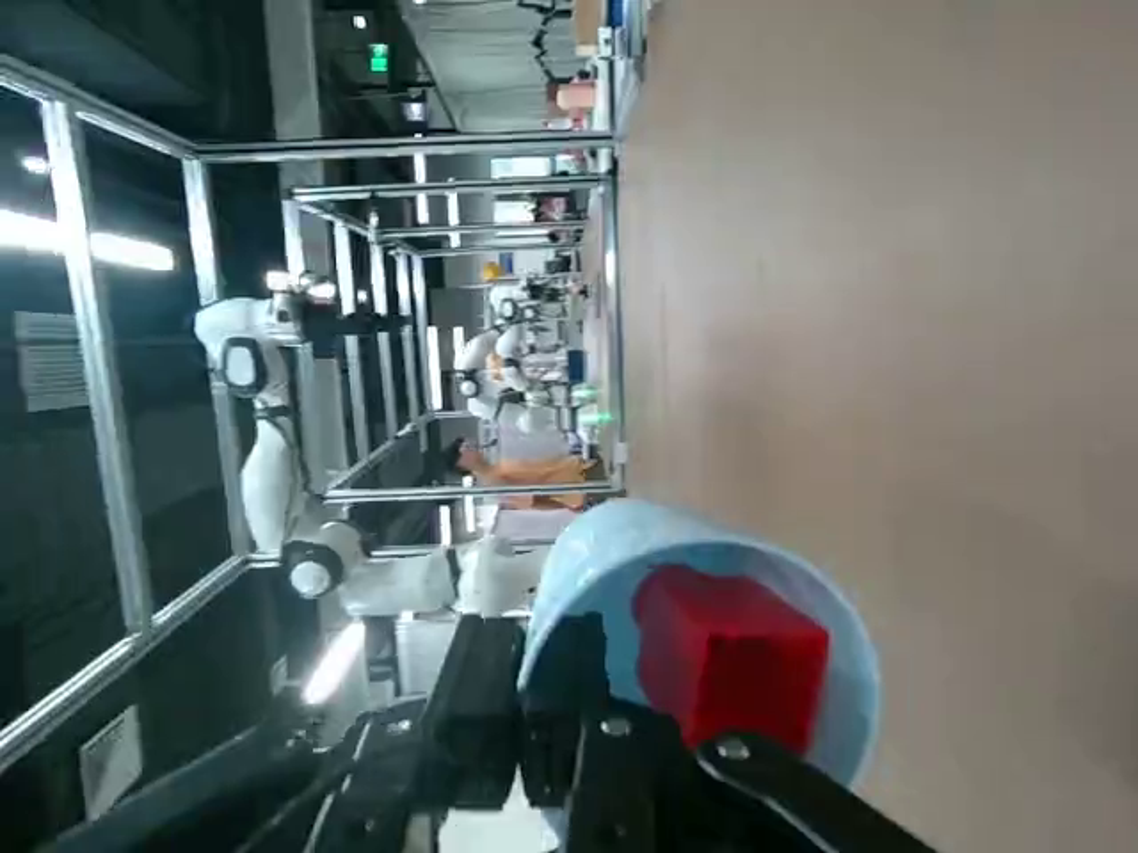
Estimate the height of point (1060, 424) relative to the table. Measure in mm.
0 mm
